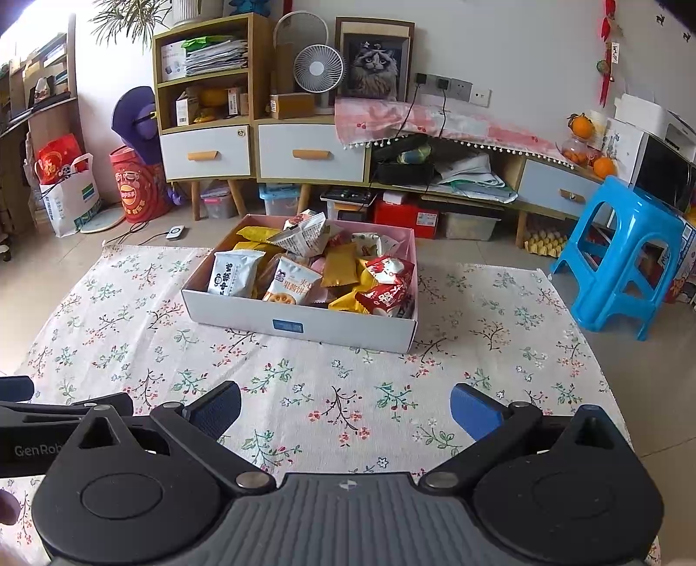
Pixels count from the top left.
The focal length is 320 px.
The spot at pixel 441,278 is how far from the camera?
That's 43.7cm.
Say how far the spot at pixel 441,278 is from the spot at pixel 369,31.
Looks like 105.2cm.
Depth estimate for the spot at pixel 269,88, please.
Its depth is about 93.6cm.
